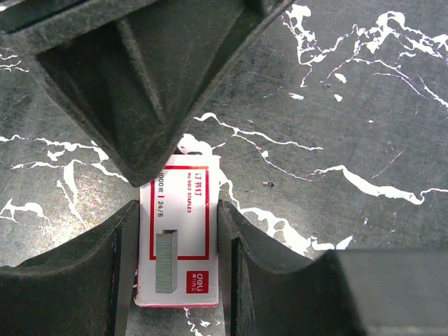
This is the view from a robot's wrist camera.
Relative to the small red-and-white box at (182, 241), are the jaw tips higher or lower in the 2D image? higher
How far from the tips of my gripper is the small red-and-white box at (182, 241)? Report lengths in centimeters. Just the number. 1.9
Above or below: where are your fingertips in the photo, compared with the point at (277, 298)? above
